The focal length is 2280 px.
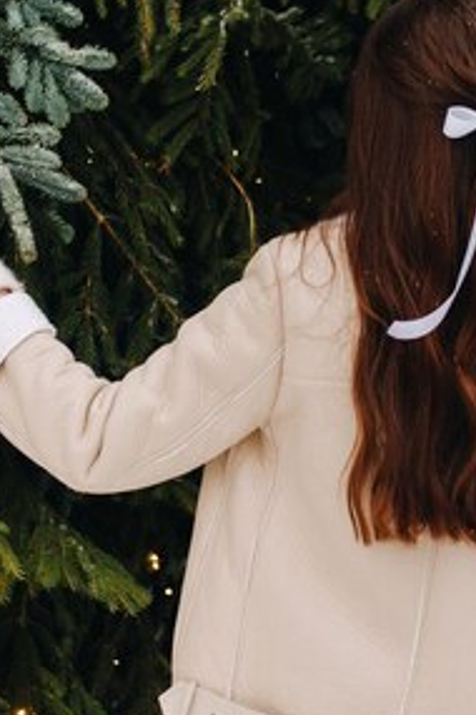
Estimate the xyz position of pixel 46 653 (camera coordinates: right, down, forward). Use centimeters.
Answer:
(-30, 46, 353)

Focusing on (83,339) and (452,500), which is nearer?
(452,500)

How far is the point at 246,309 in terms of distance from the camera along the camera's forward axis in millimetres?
2829

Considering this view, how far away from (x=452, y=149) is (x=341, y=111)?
1.03 m

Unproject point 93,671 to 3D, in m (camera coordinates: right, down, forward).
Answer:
(-0.23, 0.50, 3.65)

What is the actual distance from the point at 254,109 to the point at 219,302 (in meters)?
0.80

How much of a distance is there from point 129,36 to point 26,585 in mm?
839

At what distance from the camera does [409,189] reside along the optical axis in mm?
2740

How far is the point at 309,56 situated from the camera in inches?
140

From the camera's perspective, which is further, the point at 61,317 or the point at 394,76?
the point at 61,317

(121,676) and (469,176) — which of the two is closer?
(469,176)

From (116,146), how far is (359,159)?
750mm

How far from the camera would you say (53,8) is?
3.08m

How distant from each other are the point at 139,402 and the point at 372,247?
348 millimetres

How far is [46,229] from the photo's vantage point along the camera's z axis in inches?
129

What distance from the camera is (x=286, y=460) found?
2884 millimetres

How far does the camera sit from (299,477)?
288 centimetres

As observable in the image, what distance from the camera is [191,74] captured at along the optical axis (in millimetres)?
3466

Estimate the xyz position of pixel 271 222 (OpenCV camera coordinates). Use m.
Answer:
(0.05, -0.22, 3.66)

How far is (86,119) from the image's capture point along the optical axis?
342 centimetres

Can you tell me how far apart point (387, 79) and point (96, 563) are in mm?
913
